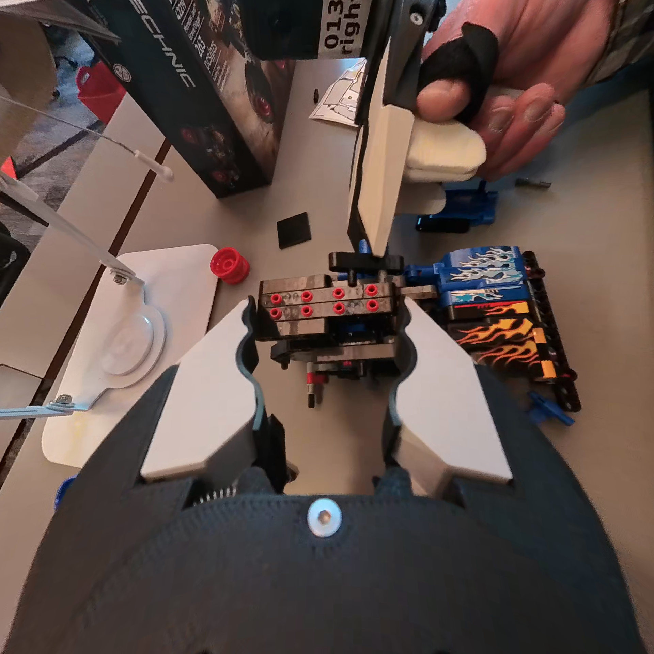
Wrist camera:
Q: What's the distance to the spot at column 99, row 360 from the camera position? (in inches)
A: 10.9
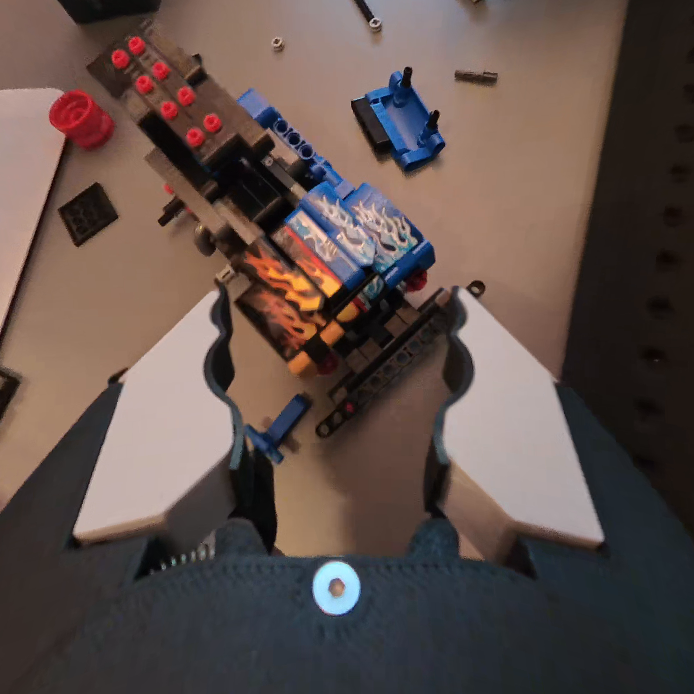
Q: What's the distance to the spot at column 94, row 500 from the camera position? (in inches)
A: 2.5
